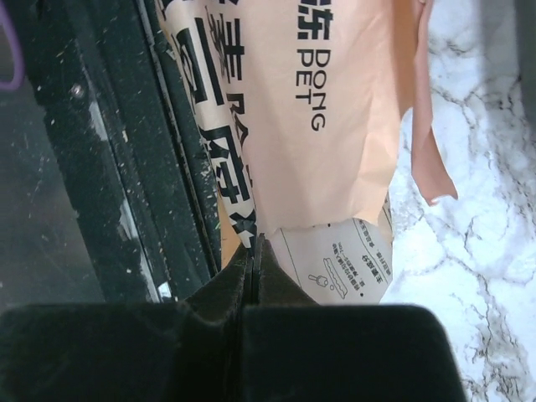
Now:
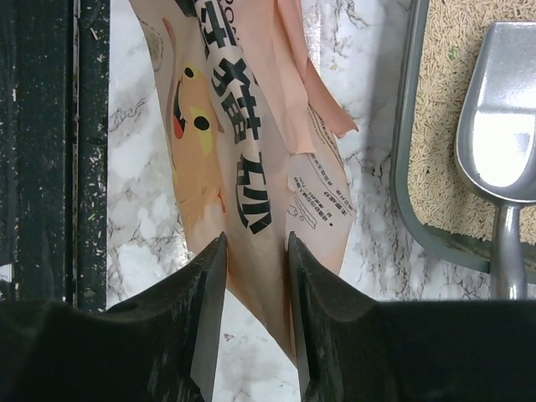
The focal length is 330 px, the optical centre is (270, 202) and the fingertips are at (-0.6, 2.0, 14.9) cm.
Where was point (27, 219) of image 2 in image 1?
[167, 242]
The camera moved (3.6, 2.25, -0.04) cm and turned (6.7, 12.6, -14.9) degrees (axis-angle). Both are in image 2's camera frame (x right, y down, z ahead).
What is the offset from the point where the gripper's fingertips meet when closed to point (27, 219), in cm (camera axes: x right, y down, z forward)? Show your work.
In image 1: (167, 242)
Lens distortion: small, but the point shifts too little to triangulate reliably
Depth by eye ≈ 28.4 cm
Right of the camera ≈ -21.2 cm
Down from the camera ≈ 1.5 cm
Offset = (right, down, depth) - fingertips = (-21.2, 1.5, 28.4) - (-0.6, 2.0, 14.9) = (-20.6, -0.5, 13.5) cm
Would the fingertips close on that exact spot? no
